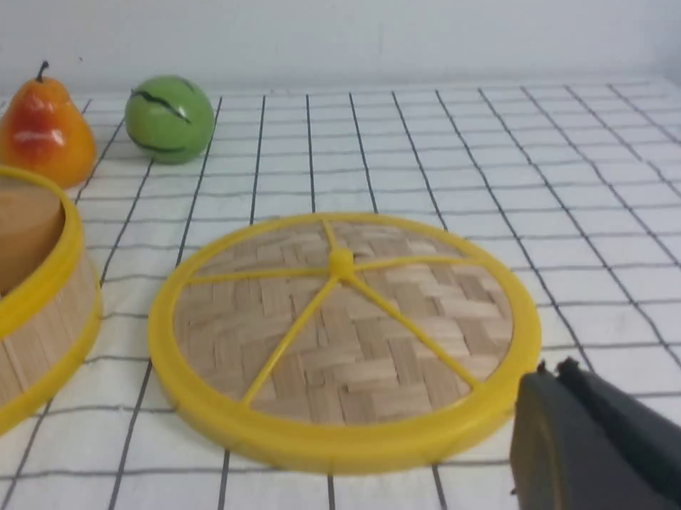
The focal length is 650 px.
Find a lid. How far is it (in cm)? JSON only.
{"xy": [345, 339], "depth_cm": 33.2}
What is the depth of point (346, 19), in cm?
73.4
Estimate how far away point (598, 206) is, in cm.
49.7
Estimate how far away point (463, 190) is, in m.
0.53
